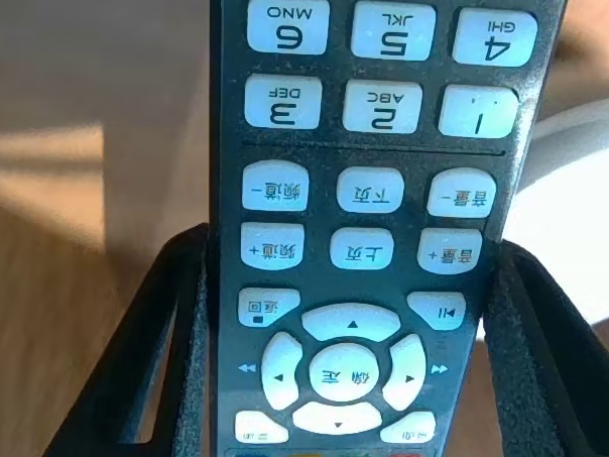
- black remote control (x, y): (385,52)
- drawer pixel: drawer not found
